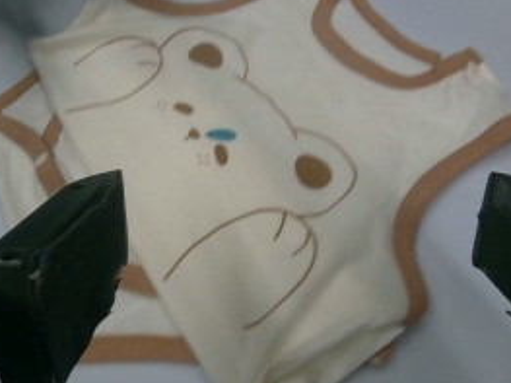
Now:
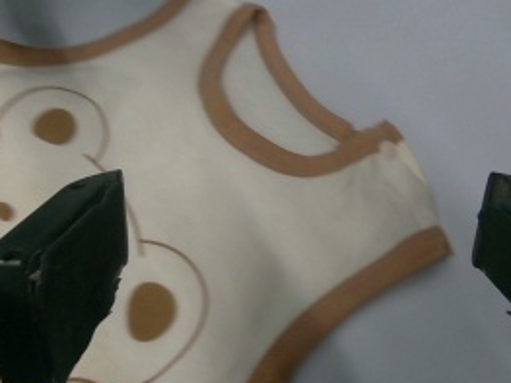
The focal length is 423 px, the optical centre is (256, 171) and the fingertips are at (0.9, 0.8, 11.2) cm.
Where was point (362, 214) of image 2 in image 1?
[458, 110]
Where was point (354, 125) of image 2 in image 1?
[442, 54]
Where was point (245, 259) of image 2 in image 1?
[375, 140]
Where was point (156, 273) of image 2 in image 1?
[309, 149]
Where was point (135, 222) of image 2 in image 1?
[285, 117]
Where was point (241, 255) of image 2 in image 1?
[372, 138]
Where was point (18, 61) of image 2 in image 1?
[169, 10]
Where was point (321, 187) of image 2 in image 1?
[424, 95]
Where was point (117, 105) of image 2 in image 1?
[251, 43]
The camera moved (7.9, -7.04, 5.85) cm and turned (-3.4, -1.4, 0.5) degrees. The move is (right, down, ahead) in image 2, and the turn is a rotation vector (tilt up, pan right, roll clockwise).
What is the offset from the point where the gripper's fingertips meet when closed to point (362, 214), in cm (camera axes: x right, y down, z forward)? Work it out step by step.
Same point in image 1: (458, 110)
Lens distortion: small
Corrected for the turn = (458, 110) rotated by (3.4, 1.4, -0.5) degrees = (472, 81)
Shift in y = 81 - 214 = -133 px
Pixels from centre = 81 - 171 = -90 px
Depth = (focal length * move down - pixels from centre * move ahead) / shift = (423 * (-7.04) - (-90) * 5.85) / (-133) = (-2977.92 - (-526.5)) / (-133) = -2451.42 / (-133) = 18.4 cm
Right of the camera = (x - centre x) * depth / focal length = (362 - 256) * 18.4 / 423 = 4.6 cm
Down from the camera = (y - centre y) * depth / focal length = (214 - 171) * 18.4 / 423 = 1.9 cm
From the fingertips = (right, down, depth) - fingertips = (4.6, 1.9, 18.4) - (0.9, 0.8, 11.2) = (3.7, 1.1, 7.2) cm
Between the fingers? no
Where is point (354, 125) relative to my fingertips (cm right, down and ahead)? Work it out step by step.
Same point in image 1: (442, 54)
Lens distortion: small
Corrected for the turn = (442, 54) rotated by (3.4, 1.4, -0.5) degrees = (457, 23)
Shift in x = 457 - 354 = 103 px
Pixels from centre = 457 - 256 = 201 px
Depth = (focal length * move right - pixels from centre * move ahead) / shift = (423 * 7.9 - 201 * 5.85) / 103 = (3341.7 - 1175.85) / 103 = 2165.85 / 103 = 21.0 cm
Right of the camera = (x - centre x) * depth / focal length = (354 - 256) * 21.0 / 423 = 4.9 cm
Down from the camera = (y - centre y) * depth / focal length = (125 - 171) * 21.0 / 423 = -2.3 cm
From the fingertips = (right, down, depth) - fingertips = (4.9, -2.3, 21.0) - (0.9, 0.8, 11.2) = (4.0, -3.1, 9.8) cm
Between the fingers? no
